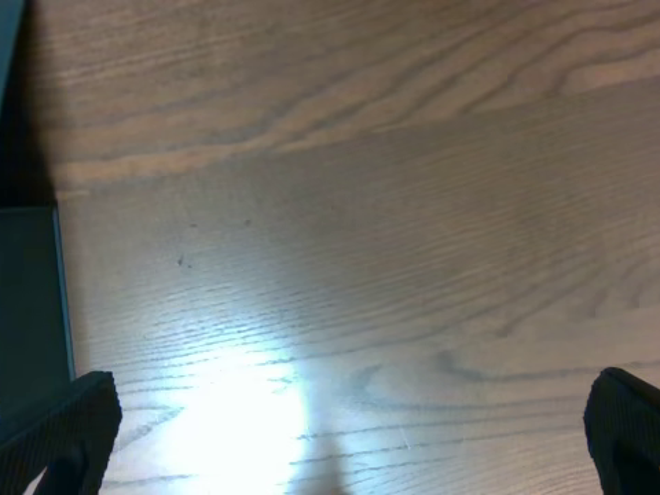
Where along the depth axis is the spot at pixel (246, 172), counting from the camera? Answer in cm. approx. 33.3 centimeters
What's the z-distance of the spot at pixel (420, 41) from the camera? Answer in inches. approx. 12.8 inches
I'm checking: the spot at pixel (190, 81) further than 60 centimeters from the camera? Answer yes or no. no
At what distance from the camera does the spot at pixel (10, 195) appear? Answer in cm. approx. 32.7 centimeters
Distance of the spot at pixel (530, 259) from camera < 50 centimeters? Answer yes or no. yes
